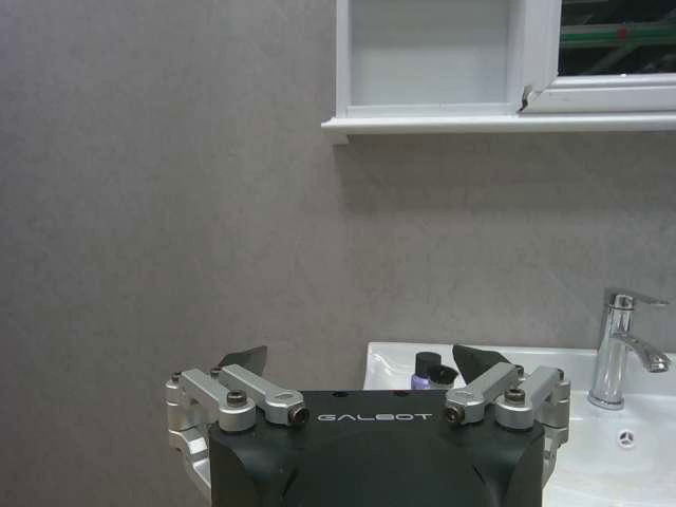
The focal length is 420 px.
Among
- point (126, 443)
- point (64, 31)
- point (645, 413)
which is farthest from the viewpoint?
point (126, 443)

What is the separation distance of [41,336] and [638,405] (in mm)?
1143

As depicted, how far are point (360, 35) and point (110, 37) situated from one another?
1.569 ft

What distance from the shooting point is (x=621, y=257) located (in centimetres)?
71.8

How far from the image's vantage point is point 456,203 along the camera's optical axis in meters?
0.740

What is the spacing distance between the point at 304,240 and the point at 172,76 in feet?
1.304

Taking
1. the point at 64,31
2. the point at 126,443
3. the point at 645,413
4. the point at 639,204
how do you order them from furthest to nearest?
the point at 126,443 > the point at 64,31 > the point at 639,204 > the point at 645,413

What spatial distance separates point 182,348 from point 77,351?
235mm

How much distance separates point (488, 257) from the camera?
2.439ft

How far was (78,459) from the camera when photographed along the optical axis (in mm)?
895

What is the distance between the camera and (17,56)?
2.646ft

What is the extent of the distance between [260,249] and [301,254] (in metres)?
0.080

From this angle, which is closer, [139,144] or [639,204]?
[639,204]

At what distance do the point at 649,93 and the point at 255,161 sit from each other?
24.79 inches

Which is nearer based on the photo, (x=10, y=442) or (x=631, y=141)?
(x=631, y=141)

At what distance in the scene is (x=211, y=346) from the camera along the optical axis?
82.8 cm

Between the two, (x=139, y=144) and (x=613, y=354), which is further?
(x=139, y=144)

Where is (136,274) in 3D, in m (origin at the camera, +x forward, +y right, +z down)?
(0.829, -0.408, 0.029)

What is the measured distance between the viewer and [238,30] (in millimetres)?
752

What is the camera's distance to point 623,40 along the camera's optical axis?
0.626 metres

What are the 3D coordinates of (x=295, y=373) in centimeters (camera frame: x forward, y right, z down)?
(81.3, -8.8, 22.3)

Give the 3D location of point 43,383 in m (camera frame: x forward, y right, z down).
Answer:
(0.883, -0.638, 0.268)

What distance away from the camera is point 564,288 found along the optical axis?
2.411ft
